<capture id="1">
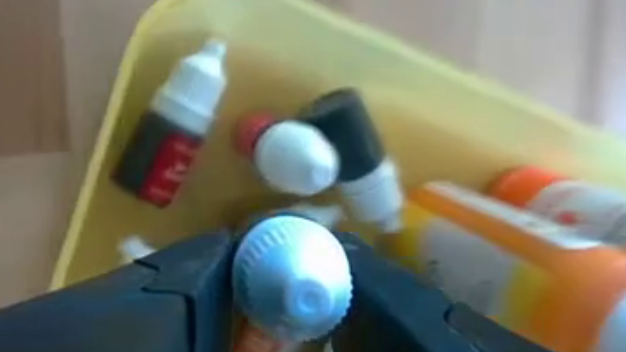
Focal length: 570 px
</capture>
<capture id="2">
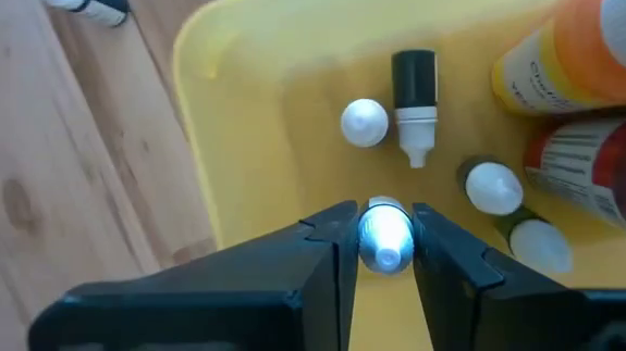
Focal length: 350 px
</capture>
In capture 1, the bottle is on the left.
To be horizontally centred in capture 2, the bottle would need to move left.
